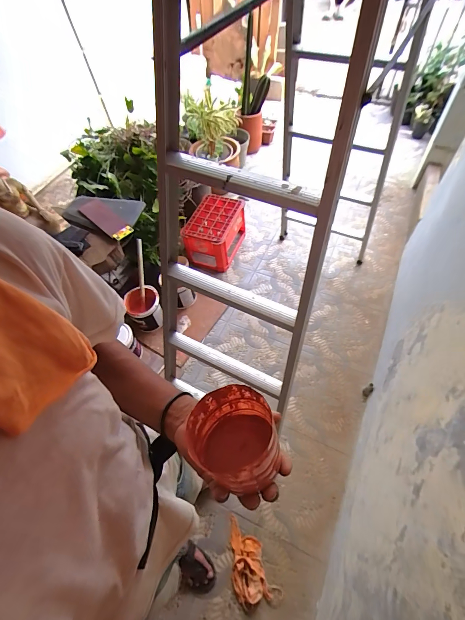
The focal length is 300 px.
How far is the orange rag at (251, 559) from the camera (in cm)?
113.9
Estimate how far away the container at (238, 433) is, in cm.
32.3
